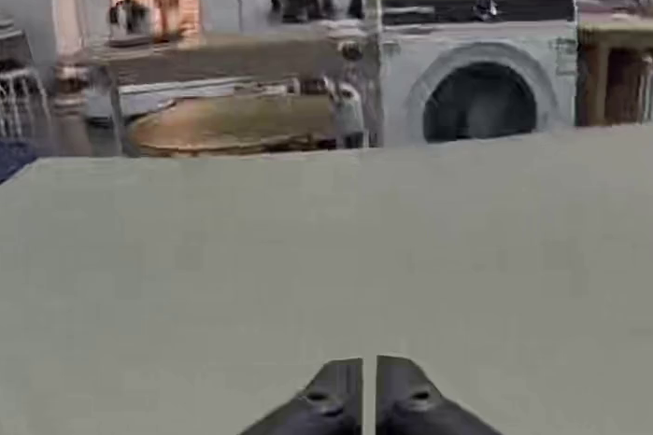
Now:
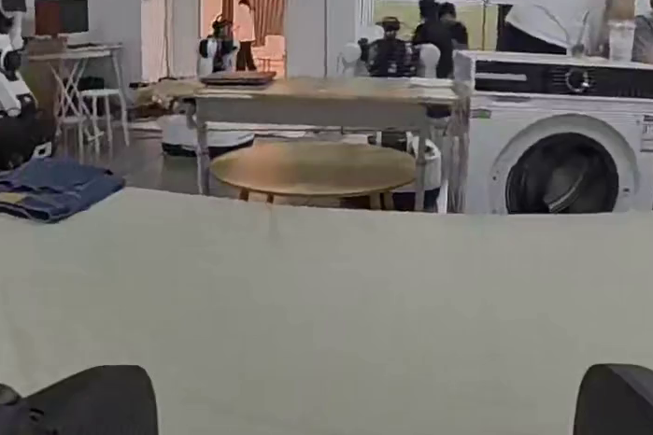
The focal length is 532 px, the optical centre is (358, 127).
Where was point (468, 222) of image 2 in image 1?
[386, 154]
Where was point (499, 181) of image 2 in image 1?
[415, 113]
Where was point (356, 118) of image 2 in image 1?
[271, 66]
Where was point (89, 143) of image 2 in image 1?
[10, 127]
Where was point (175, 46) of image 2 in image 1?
[86, 17]
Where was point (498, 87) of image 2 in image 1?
[406, 20]
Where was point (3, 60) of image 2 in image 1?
out of view
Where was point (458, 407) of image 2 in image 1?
[382, 332]
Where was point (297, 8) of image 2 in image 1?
out of view
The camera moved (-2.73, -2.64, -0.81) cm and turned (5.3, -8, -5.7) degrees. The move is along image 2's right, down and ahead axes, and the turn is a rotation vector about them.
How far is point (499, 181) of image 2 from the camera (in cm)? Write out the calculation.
Same point in image 1: (415, 113)
Lens distortion: small
With the camera's turn undone = (415, 113) rotated by (-5.3, 8, 5.7) degrees = (491, 172)
Shift in y = 172 - 181 = -9 px, too small to triangulate
Depth ≈ 145.2 cm
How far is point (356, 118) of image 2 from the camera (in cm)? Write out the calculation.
Same point in image 1: (271, 66)
Lens distortion: small
With the camera's turn undone = (271, 66) rotated by (-5.3, 8, 5.7) degrees = (350, 111)
Shift in y = 111 - 118 = -7 px, too small to triangulate
Depth ≈ 157.0 cm
